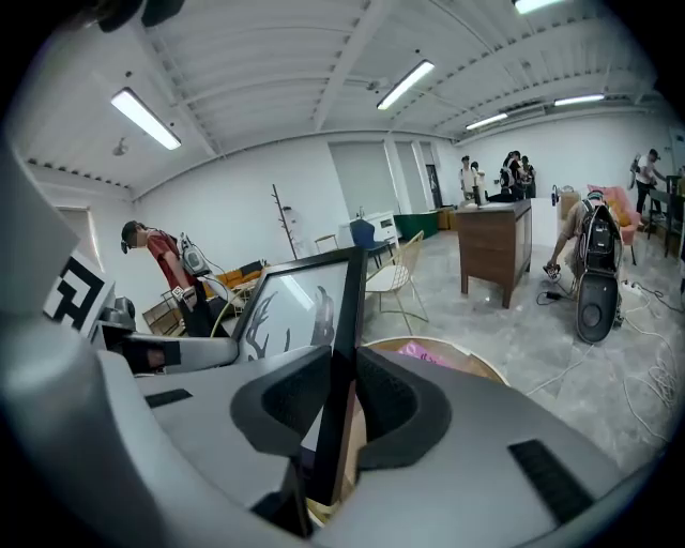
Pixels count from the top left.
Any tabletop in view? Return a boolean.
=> true
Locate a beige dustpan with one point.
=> This image doesn't seem to have a beige dustpan in it.
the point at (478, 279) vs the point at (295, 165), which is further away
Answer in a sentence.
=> The point at (295, 165) lies farther out.
